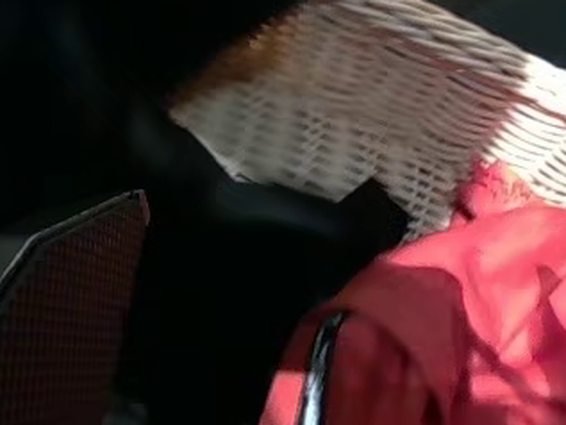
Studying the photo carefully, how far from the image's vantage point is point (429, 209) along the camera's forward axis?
237mm

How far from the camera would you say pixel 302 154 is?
0.23 metres

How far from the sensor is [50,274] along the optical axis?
0.263 ft

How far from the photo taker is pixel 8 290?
0.07 metres

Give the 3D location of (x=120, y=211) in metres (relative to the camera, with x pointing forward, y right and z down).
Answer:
(0.100, -0.022, 0.000)

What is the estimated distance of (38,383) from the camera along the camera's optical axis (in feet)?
0.26

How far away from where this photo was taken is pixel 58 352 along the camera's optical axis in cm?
8.3

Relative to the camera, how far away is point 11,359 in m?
0.07

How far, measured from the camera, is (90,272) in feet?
0.29

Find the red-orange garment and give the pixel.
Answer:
[529,397]
